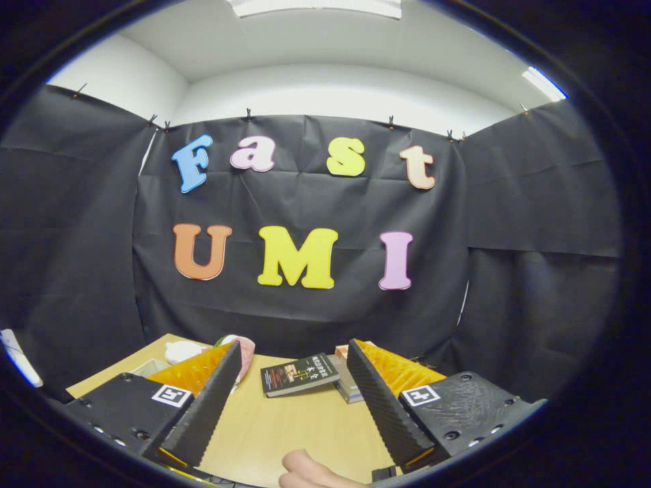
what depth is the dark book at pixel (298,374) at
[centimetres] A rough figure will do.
Roughly 62 cm.

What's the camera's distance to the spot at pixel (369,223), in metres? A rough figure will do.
About 1.02 m.

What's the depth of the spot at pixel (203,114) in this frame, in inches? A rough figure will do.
I'd estimate 44 in.

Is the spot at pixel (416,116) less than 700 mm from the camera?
Nope.

